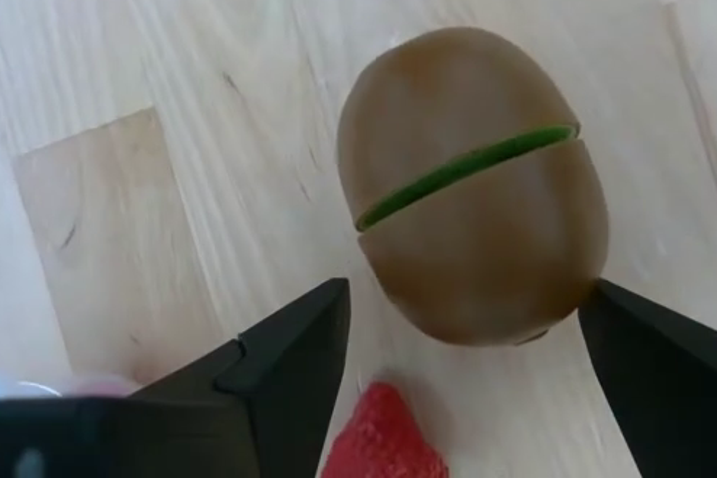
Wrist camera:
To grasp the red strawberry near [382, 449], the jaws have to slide left.
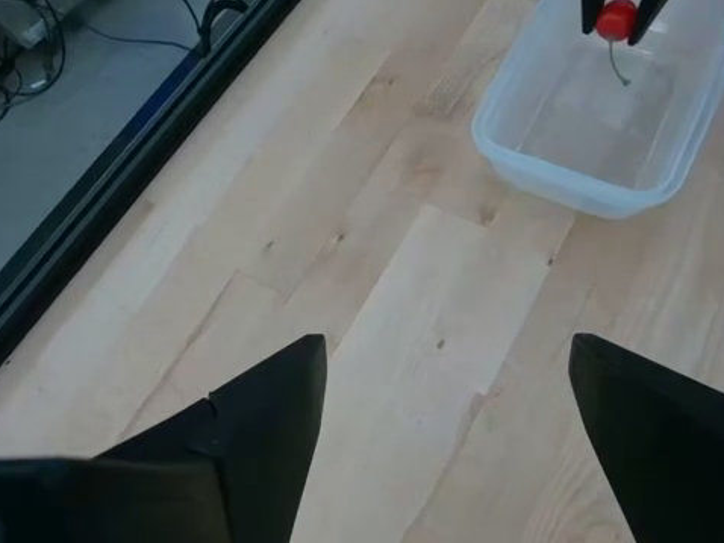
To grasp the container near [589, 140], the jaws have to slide right.
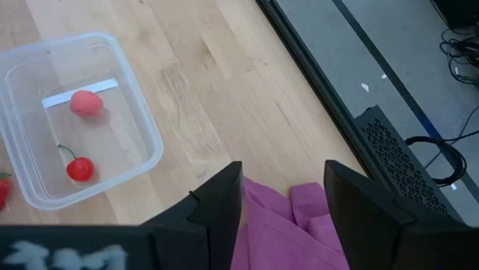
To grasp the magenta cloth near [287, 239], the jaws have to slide right.
